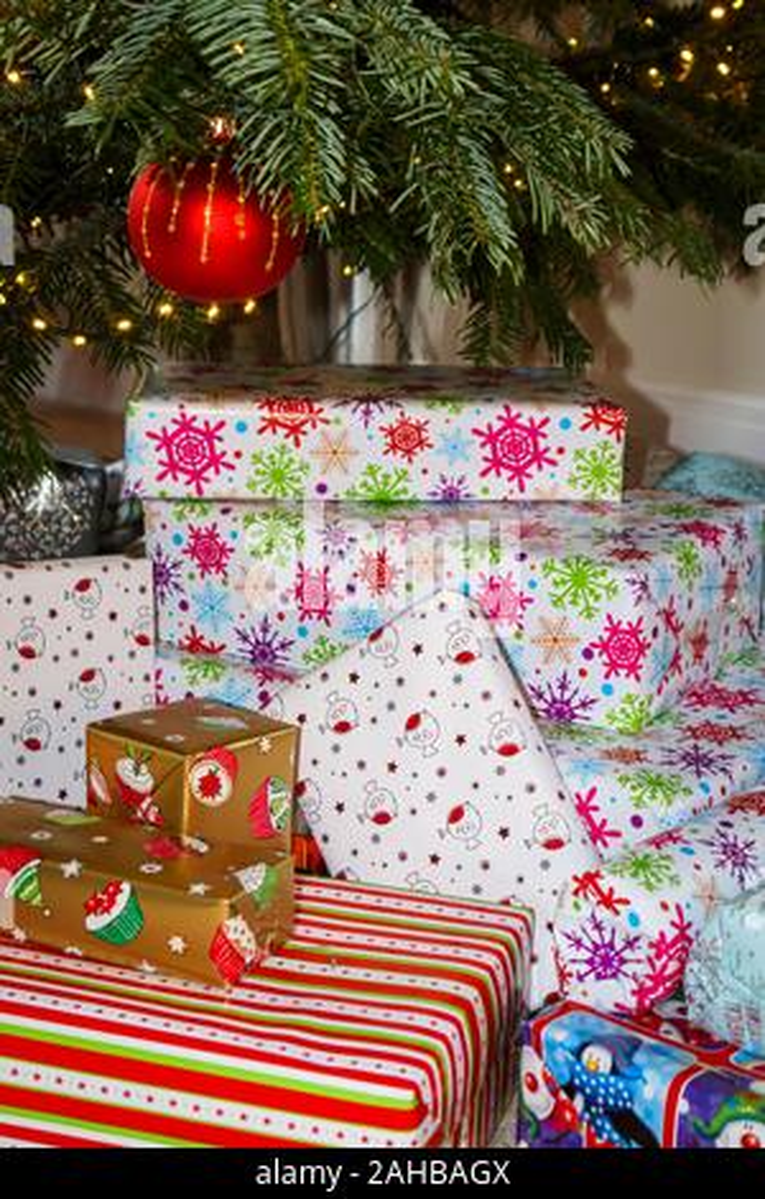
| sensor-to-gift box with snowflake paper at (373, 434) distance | 1.4 metres. |
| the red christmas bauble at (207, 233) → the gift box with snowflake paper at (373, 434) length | 0.2 metres. |
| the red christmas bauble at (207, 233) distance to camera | 1.2 metres. |
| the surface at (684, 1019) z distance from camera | 1.1 metres. |
